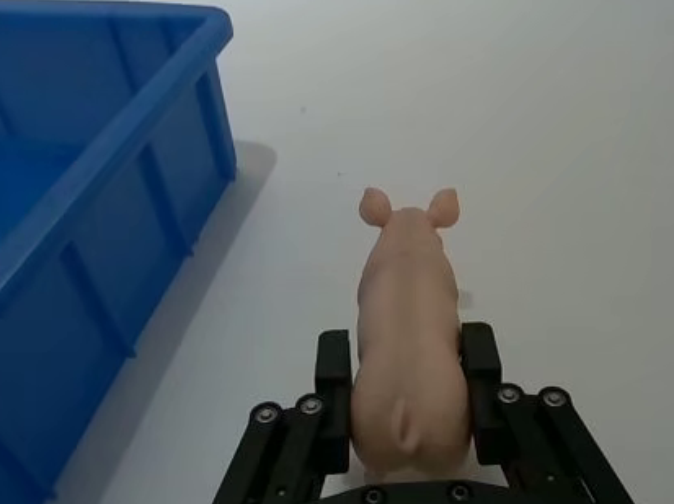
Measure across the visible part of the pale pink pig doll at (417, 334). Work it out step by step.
Actual size ≈ 2.6 cm
Endpoints: (356, 334), (457, 334)
Size in pixels = 457 − 356 = 101 px
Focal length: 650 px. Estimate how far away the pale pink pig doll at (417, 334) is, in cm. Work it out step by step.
Distance = focal length × actual size / size in pixels = 650 × 2.6 / 101 = 16.7 cm
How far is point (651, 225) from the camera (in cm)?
25.1
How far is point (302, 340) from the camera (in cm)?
21.4
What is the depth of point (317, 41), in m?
0.38
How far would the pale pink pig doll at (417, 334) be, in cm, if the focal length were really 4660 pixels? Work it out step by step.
Distance = focal length × actual size / size in pixels = 4660 × 2.6 / 101 = 120.0 cm
